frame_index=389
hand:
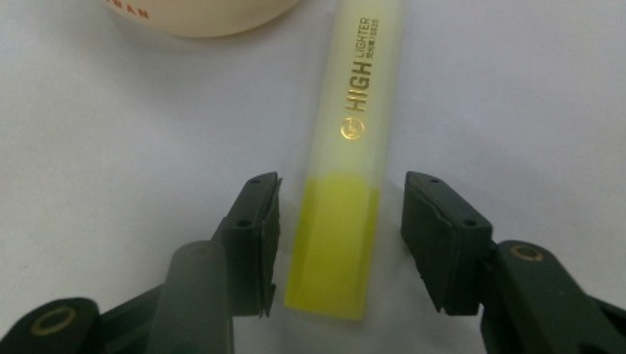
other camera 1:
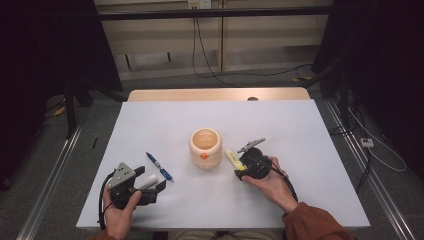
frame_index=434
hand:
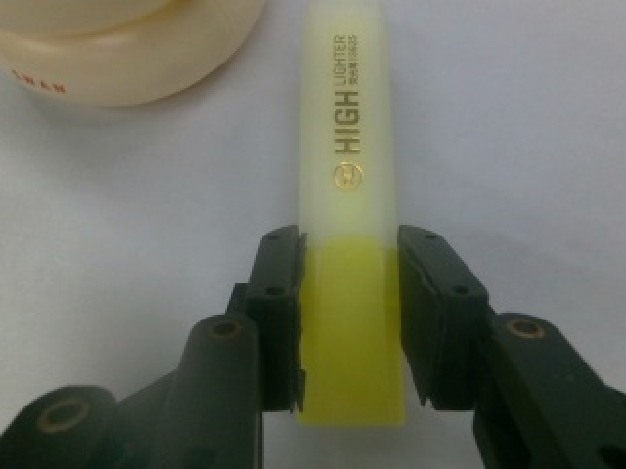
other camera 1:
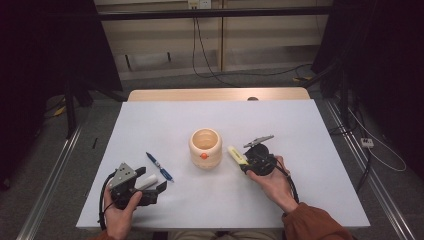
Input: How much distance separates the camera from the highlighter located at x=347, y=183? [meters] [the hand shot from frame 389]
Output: about 0.085 meters
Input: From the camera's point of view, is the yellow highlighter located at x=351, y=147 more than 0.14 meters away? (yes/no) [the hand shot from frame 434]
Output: no
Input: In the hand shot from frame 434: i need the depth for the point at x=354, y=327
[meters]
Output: about 0.078 meters
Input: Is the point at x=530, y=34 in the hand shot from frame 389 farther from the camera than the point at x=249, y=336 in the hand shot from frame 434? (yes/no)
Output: yes
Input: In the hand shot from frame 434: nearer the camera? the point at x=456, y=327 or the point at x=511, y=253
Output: the point at x=456, y=327
